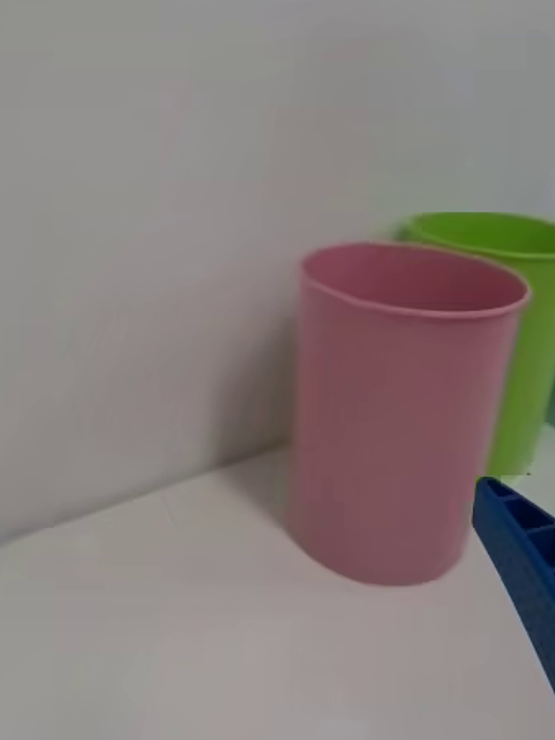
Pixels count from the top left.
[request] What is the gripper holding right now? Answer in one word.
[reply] Nothing
[request] How far off is the pink bin at [403, 408] from whoever took this picture, in cm?
[reply] 43.3 centimetres.
[request] Estimate the distance from the camera to the spot at [514, 372]. I need it in cm.
[reply] 58.5 centimetres.
[request] So how far away from us is the spot at [27, 689] in this picture, in cm?
[reply] 40.7 centimetres.
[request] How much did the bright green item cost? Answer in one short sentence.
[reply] I can't tell its price from the photo.
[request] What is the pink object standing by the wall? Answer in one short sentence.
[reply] It is an open-topped container, like a small bin or cup.
